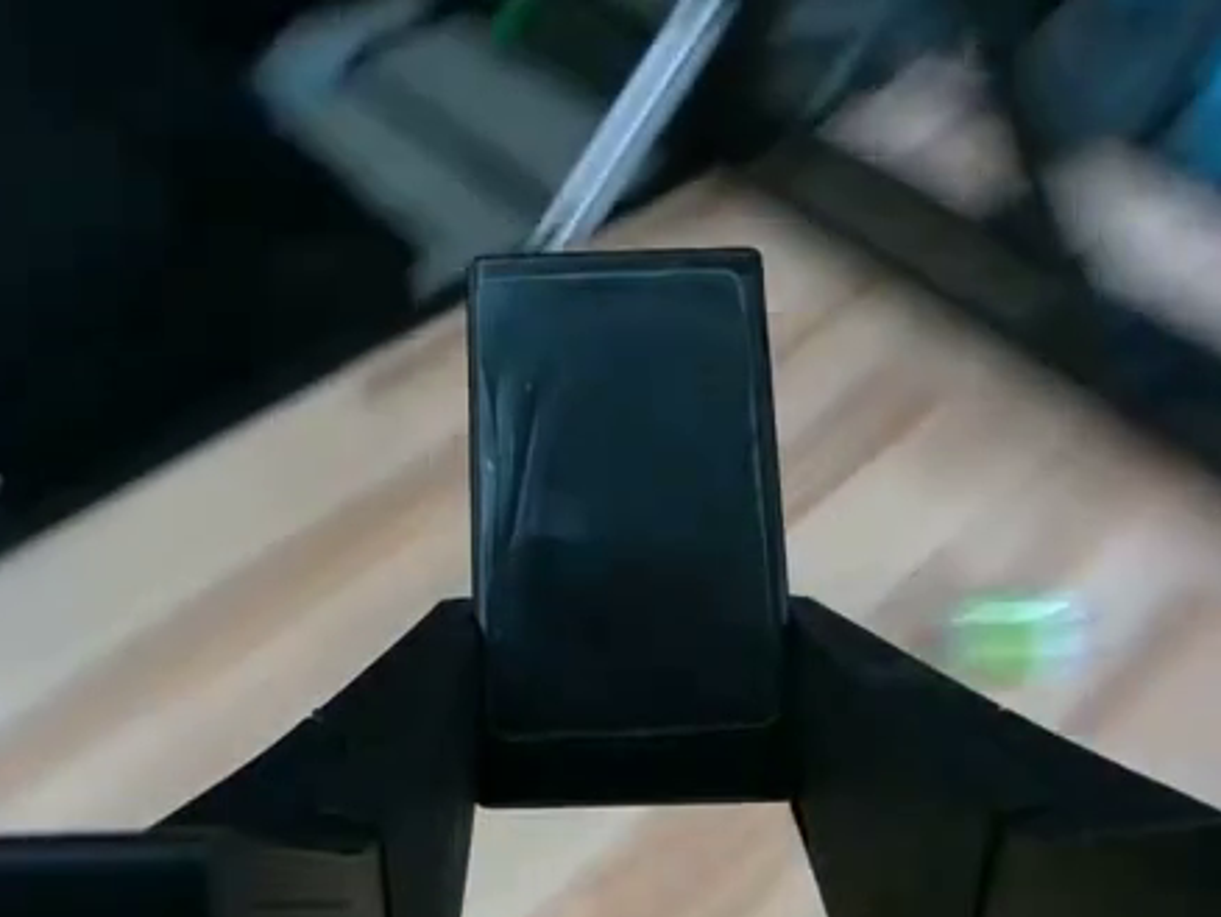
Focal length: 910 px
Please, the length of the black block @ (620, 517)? 5.9 centimeters
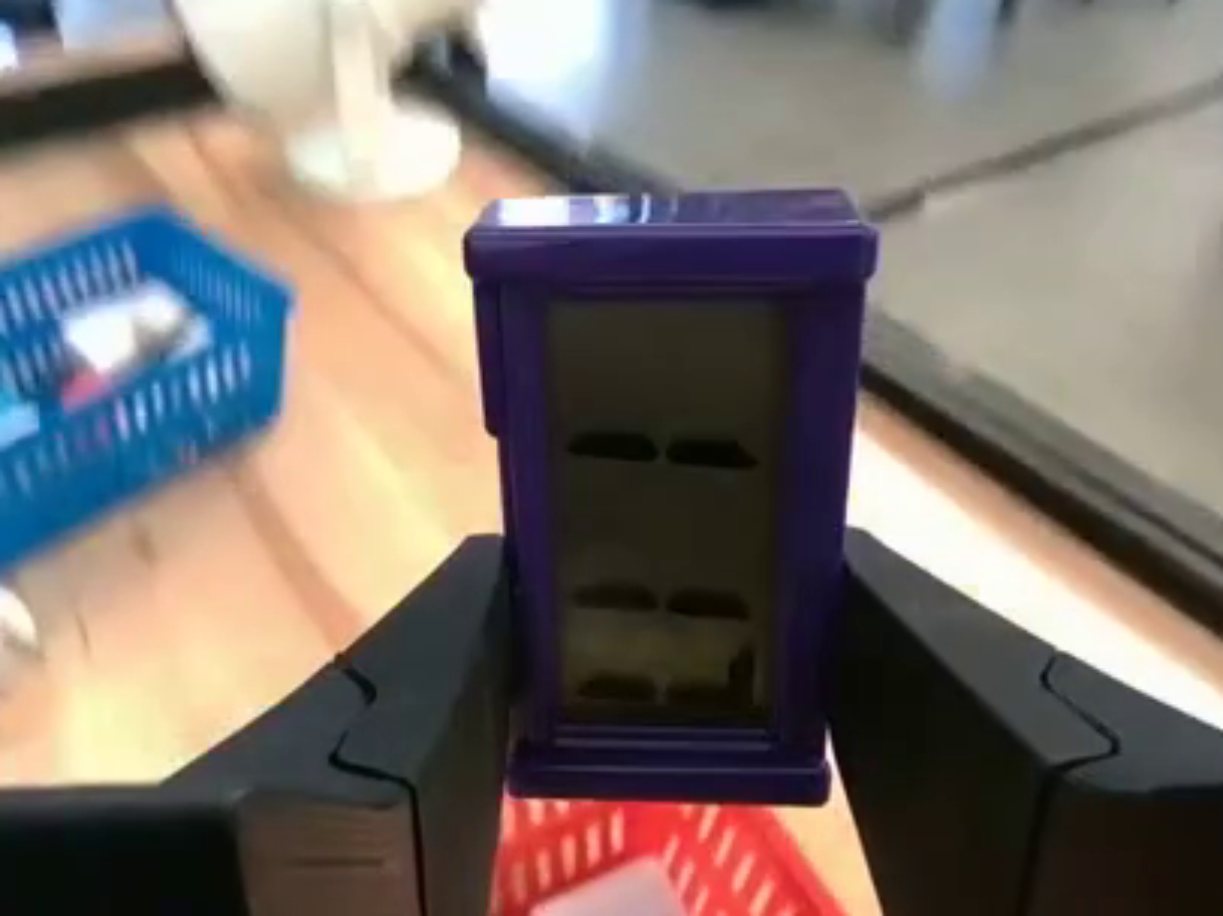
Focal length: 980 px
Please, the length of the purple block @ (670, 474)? 6.2 centimeters
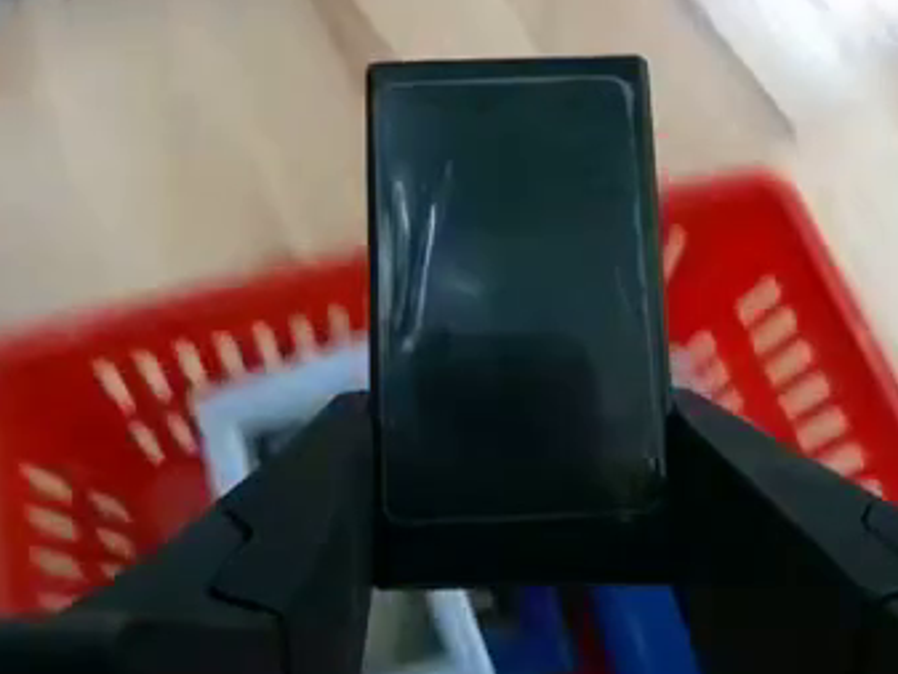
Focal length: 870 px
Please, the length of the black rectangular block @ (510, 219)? 5.2 centimeters
